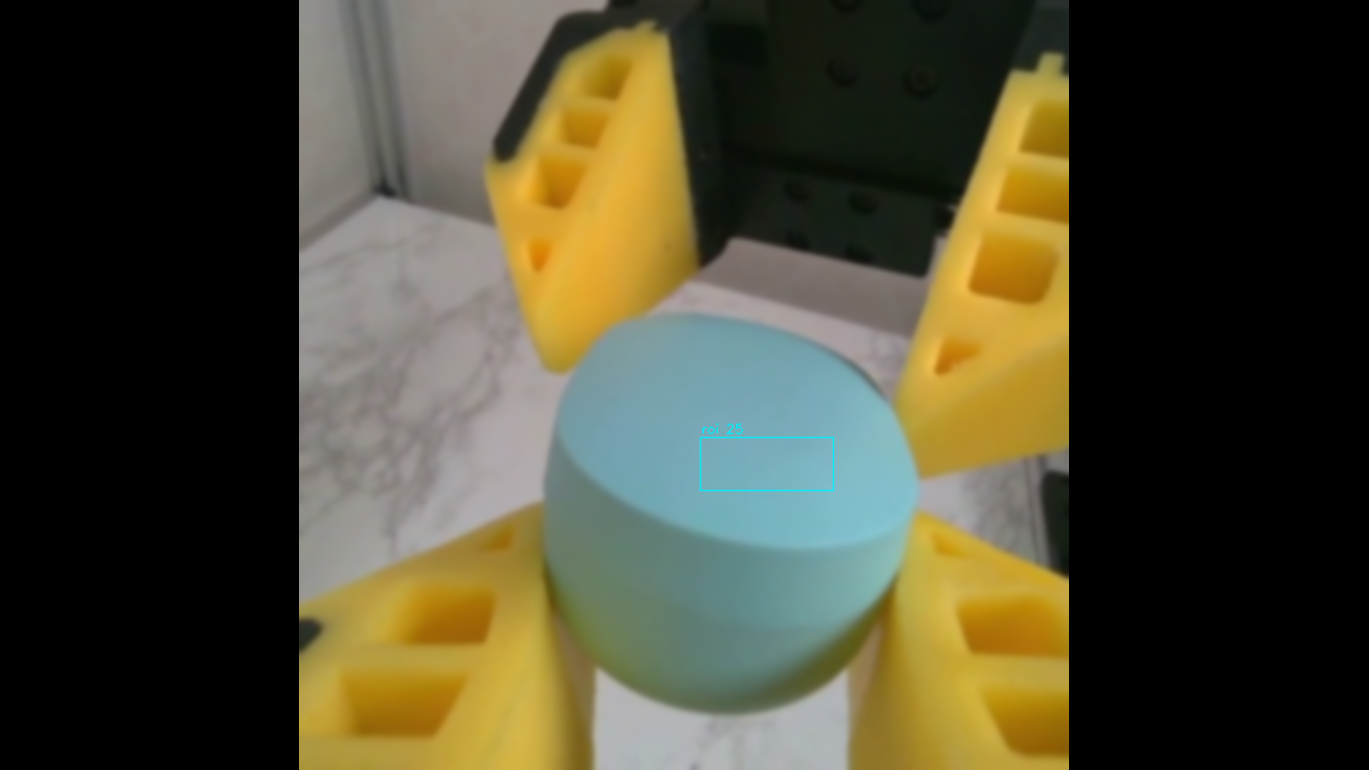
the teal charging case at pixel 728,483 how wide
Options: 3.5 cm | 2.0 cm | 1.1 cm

3.5 cm

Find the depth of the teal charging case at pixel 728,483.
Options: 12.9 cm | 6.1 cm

6.1 cm

